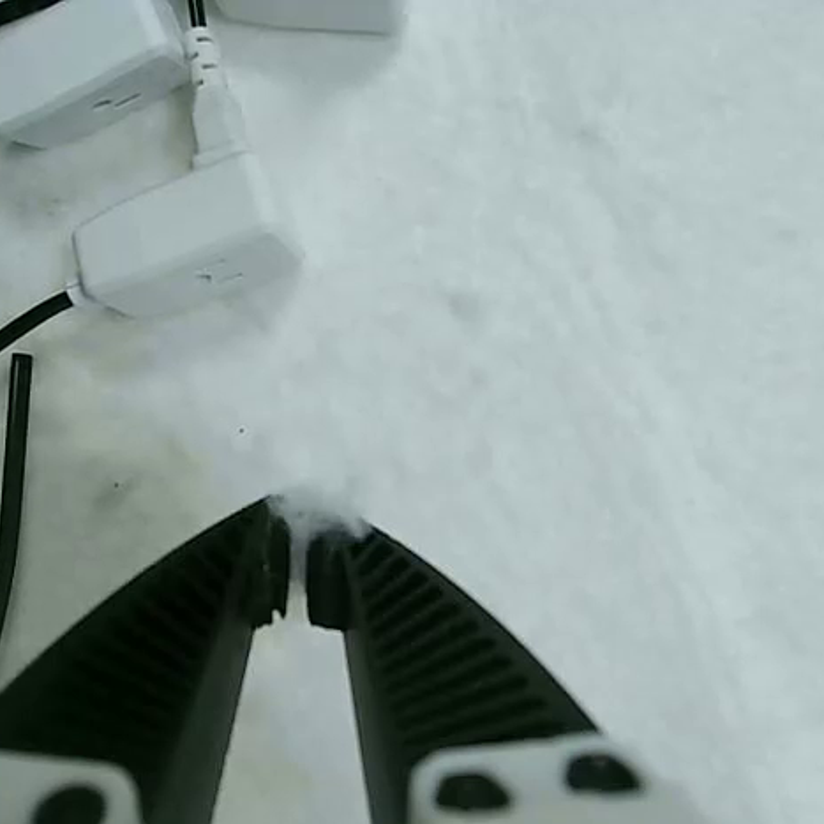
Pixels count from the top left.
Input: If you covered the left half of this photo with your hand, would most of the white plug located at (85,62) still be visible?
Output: no
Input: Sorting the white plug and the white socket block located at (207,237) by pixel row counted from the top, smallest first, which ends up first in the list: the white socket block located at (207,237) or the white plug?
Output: the white plug
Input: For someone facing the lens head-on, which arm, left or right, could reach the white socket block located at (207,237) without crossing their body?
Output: right
